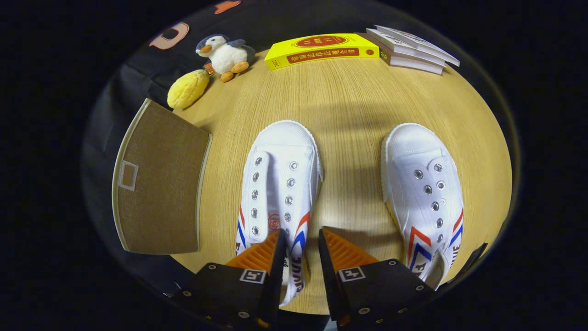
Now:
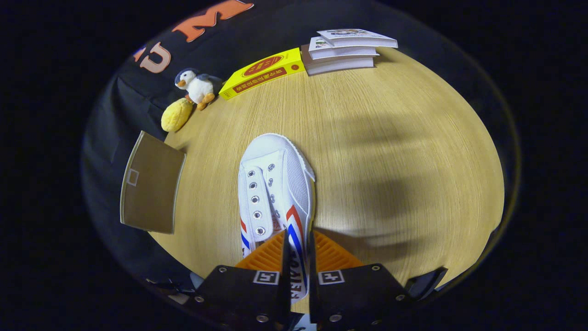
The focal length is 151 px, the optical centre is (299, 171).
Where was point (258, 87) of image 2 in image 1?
[322, 61]
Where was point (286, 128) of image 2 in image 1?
[400, 120]
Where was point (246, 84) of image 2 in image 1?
[306, 55]
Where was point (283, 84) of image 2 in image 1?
[362, 66]
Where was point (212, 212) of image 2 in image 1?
hidden
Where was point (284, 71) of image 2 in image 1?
[357, 53]
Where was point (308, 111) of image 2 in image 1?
[414, 107]
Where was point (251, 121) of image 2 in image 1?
[341, 100]
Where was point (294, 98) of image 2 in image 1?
[389, 86]
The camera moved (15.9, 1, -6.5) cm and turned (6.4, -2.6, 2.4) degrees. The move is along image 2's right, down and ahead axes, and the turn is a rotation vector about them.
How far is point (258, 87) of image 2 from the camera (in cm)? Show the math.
Match in image 1: (322, 61)
Lens distortion: too large to triangulate
Estimated depth ~ 32.9 cm
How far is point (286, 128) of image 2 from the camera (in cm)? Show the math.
Match in image 1: (400, 120)
Lens distortion: too large to triangulate
Estimated depth ~ 22.6 cm
